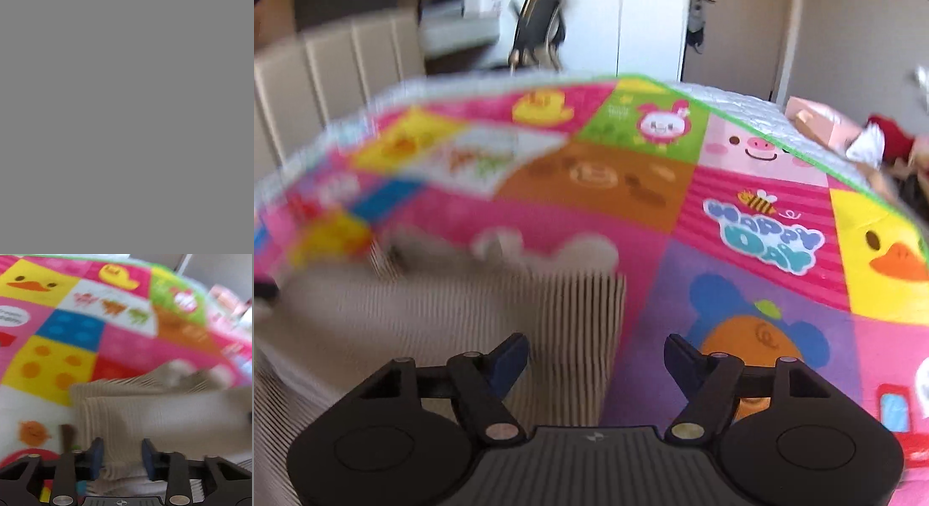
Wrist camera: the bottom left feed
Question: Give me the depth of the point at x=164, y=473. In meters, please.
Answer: The camera is separated from the point at x=164, y=473 by 0.091 meters.

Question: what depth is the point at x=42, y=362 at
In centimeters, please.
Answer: The range from the camera to the point at x=42, y=362 is 23.2 centimeters.

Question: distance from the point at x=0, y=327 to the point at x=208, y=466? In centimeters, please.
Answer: The actual distance between the point at x=0, y=327 and the point at x=208, y=466 is close to 29.8 centimeters.

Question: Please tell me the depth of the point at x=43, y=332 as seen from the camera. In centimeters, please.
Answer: The point at x=43, y=332 is at a depth of 27.3 centimeters.

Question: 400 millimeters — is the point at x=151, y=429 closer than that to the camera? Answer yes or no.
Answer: Yes.

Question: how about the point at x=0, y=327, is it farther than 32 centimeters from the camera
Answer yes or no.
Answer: No.

